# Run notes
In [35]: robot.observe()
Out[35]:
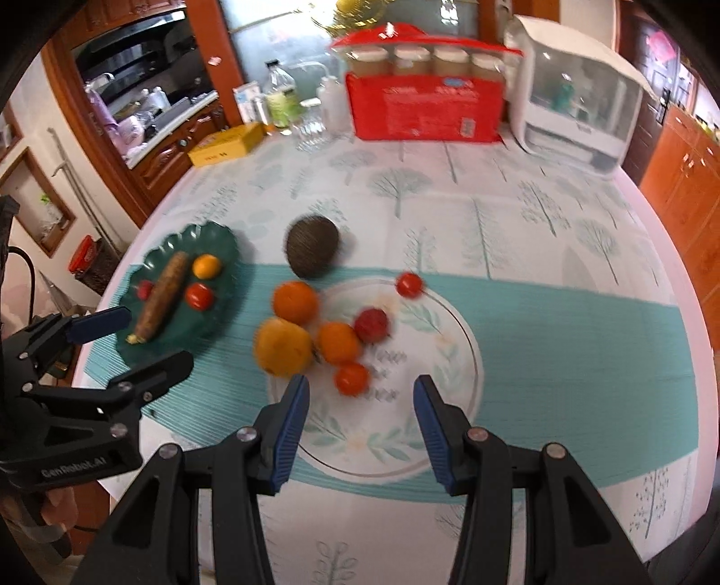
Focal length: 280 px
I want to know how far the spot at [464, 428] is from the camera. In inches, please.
3.1
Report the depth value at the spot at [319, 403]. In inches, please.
9.4
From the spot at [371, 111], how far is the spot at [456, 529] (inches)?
23.2
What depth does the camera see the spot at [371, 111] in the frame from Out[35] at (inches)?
15.7
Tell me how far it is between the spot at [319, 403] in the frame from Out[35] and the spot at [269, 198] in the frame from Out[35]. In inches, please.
13.2
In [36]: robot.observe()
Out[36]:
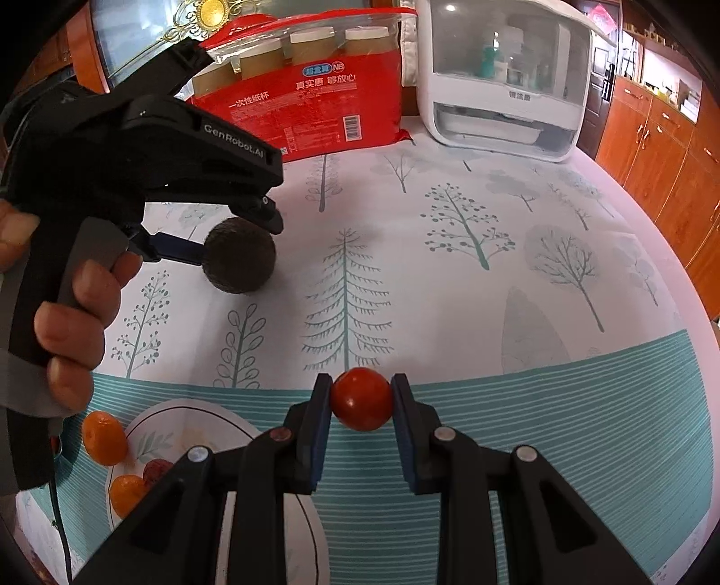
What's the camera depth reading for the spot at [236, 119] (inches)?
10.6
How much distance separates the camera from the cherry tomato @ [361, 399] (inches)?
4.1
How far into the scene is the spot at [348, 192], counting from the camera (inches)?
11.2
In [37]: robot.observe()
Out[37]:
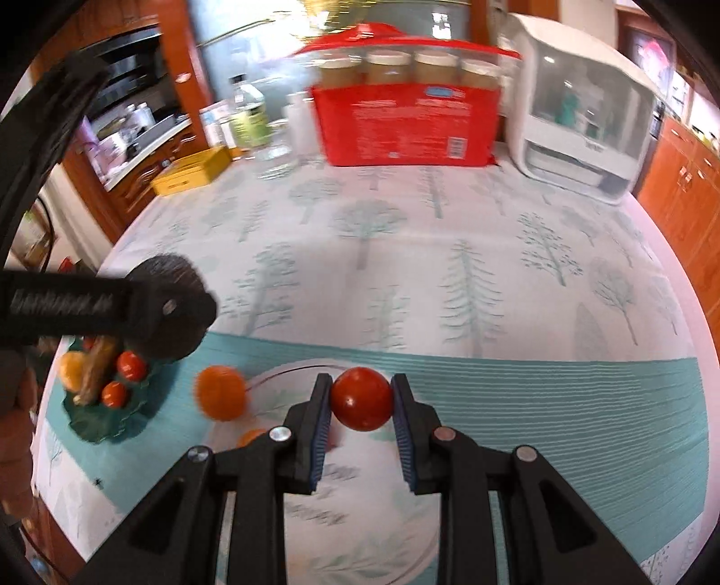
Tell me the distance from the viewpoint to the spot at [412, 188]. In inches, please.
14.1
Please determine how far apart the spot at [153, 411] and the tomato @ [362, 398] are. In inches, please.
9.5
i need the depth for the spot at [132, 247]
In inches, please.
15.0
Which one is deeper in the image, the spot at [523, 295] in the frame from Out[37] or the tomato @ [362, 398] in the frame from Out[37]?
spot at [523, 295] in the frame from Out[37]
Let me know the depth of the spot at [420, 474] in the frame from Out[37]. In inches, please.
2.6
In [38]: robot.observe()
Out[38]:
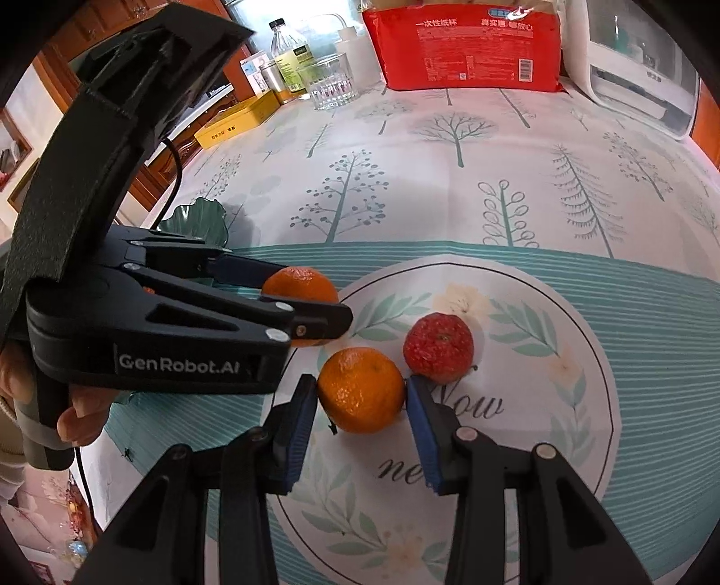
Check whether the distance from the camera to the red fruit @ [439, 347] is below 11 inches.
yes
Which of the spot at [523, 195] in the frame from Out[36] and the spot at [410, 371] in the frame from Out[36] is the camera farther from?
spot at [523, 195] in the frame from Out[36]
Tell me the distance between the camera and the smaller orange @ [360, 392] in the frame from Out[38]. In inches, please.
4.1
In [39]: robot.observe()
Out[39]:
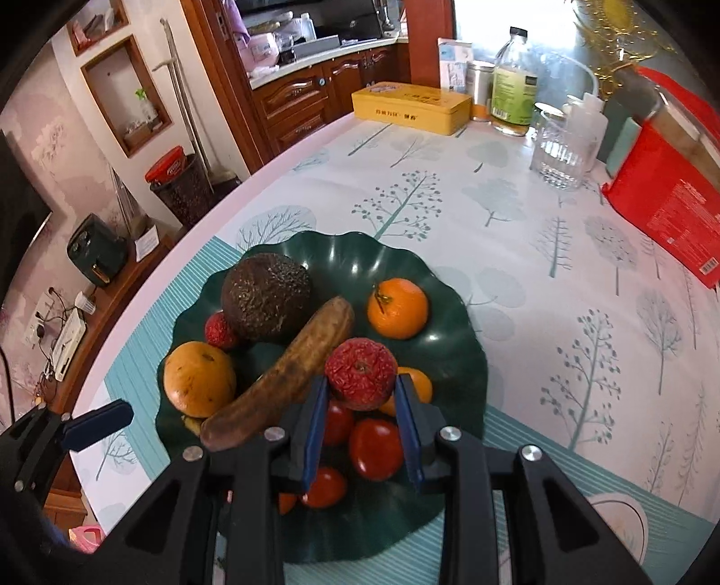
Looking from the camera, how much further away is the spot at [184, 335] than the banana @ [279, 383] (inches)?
1.9
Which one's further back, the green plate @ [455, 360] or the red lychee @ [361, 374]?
green plate
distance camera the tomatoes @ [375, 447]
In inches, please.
5.4
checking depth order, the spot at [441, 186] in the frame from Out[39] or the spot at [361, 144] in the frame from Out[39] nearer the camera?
spot at [441, 186] in the frame from Out[39]
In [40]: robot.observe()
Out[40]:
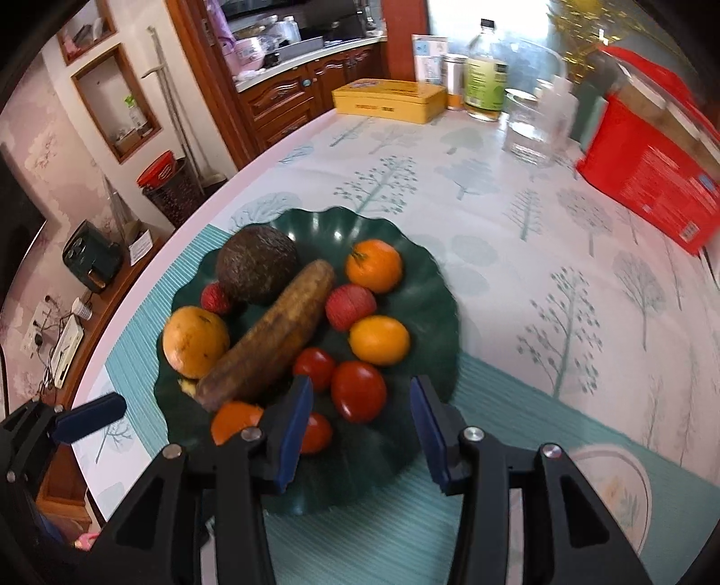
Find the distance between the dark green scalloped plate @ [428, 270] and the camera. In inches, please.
7.6
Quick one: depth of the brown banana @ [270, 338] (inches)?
6.5
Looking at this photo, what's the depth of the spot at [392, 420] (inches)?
6.3
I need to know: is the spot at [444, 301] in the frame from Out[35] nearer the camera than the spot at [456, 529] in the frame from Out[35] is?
no
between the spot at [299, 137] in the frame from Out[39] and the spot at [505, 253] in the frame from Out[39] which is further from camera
spot at [299, 137] in the frame from Out[39]
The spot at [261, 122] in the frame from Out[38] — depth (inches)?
16.5
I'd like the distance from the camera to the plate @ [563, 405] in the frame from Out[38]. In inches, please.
4.1
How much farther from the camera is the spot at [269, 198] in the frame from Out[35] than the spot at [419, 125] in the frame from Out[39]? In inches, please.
2.4
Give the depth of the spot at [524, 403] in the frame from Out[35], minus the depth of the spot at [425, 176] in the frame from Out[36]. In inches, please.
-3.1
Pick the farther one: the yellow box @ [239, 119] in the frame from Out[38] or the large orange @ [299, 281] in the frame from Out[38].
yellow box
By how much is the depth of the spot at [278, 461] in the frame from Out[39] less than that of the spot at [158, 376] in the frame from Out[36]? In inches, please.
4.3
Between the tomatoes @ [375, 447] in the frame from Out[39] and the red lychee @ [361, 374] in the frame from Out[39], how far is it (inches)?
2.2
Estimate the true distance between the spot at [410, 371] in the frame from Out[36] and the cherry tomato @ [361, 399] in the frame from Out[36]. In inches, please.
2.8
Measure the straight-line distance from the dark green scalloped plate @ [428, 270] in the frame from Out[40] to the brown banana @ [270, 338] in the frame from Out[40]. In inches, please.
4.6
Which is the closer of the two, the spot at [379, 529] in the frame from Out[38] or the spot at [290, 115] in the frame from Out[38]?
spot at [379, 529] in the frame from Out[38]
